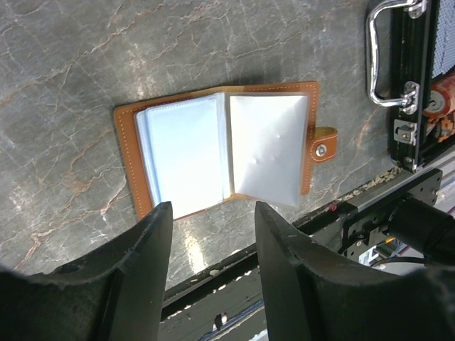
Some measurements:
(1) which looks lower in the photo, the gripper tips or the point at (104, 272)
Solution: the point at (104, 272)
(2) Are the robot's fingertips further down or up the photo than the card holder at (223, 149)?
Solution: down
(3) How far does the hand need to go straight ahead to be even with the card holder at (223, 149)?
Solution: 9.9 centimetres
